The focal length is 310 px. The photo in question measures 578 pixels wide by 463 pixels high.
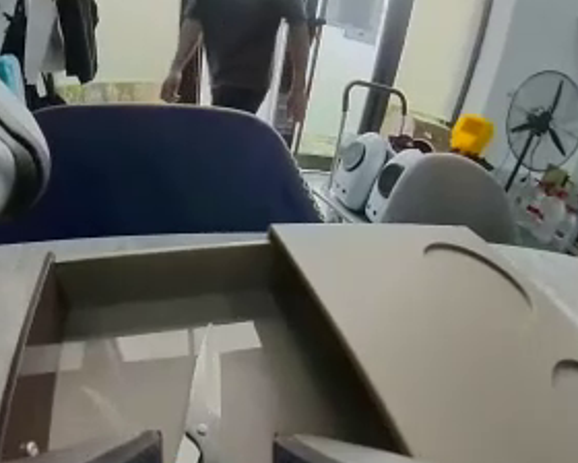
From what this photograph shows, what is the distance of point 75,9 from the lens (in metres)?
1.155

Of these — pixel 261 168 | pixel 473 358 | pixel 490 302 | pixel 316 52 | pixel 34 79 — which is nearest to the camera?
pixel 473 358

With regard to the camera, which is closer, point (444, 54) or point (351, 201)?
point (351, 201)

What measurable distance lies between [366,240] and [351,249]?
17 mm

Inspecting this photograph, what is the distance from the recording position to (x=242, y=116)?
300mm

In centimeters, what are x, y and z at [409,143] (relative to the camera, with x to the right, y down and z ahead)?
(64.2, -46.8, 165.3)

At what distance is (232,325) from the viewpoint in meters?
0.169

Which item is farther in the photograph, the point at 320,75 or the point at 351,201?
the point at 320,75

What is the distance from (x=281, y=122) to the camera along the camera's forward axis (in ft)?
8.104

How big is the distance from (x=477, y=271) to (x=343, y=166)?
152.5cm

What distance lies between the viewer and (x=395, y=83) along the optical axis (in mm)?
2591

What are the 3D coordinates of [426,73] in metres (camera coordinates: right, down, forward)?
(1.234, -1.396, 2.647)

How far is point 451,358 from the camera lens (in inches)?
4.99

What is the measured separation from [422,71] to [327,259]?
120.44 inches

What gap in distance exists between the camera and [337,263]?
0.168m

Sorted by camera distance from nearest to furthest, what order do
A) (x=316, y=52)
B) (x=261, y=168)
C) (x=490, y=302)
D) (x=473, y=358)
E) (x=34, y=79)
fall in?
(x=473, y=358), (x=490, y=302), (x=261, y=168), (x=34, y=79), (x=316, y=52)

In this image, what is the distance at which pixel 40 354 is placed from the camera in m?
0.104

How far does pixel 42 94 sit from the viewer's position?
1.467 m

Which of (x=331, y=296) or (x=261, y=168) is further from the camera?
(x=261, y=168)

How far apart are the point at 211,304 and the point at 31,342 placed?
0.335 feet

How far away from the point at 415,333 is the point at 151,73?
2.378 metres

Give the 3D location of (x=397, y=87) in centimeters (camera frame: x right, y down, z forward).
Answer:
(94.6, -122.9, 262.5)

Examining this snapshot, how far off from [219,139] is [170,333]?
0.197 m
